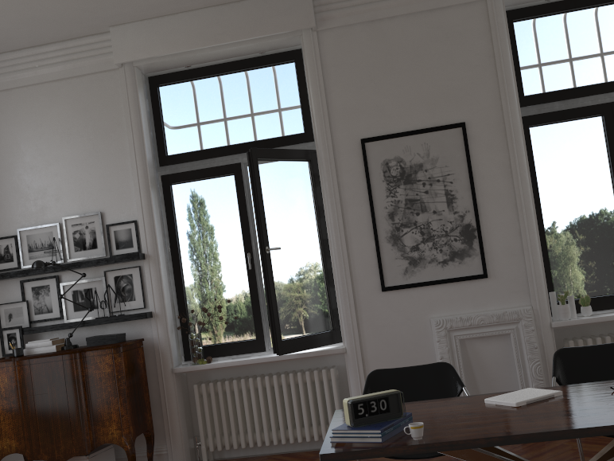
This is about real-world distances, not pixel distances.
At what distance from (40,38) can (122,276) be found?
2.27 meters

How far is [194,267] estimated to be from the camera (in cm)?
652

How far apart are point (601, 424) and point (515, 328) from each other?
9.81ft

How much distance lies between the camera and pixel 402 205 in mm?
6051

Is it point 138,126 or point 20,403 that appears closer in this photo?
point 20,403

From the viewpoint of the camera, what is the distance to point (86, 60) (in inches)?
252

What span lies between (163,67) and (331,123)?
1.69 m

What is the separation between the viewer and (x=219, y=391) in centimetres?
626

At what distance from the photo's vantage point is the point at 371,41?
6.18 m

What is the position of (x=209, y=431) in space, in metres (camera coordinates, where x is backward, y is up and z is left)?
(-6.24, -1.81, 0.88)

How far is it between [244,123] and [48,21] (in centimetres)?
188

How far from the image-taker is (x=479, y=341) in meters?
5.92

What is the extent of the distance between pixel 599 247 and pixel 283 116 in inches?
118

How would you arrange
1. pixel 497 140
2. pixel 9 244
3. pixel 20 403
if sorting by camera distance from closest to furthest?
pixel 20 403 < pixel 497 140 < pixel 9 244

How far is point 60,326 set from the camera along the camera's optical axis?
6.16 metres

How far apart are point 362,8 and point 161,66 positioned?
1892mm

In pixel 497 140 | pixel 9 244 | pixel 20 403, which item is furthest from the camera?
pixel 9 244

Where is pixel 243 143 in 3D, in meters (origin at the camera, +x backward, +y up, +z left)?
(-6.52, 0.80, 0.58)

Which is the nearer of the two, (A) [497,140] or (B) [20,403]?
(B) [20,403]

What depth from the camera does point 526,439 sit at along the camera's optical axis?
9.51 feet

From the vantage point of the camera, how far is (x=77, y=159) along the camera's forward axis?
6.42 metres

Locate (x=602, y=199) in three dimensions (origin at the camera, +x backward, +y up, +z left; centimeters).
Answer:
(-616, 26, -253)
